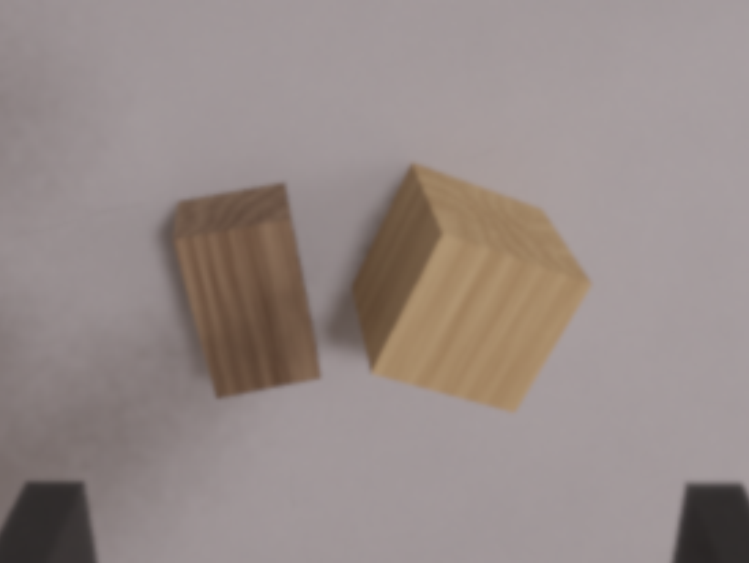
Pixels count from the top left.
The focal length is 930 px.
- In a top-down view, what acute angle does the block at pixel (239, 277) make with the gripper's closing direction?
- 83°
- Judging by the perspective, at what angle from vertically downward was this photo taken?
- 32°
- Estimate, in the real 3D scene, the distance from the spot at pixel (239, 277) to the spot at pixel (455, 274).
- 4.9 centimetres
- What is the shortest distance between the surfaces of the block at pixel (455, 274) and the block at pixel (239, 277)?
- 1.1 centimetres
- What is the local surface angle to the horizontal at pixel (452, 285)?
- 0°
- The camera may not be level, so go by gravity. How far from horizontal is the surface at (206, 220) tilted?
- 89°
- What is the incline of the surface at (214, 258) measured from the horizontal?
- 0°
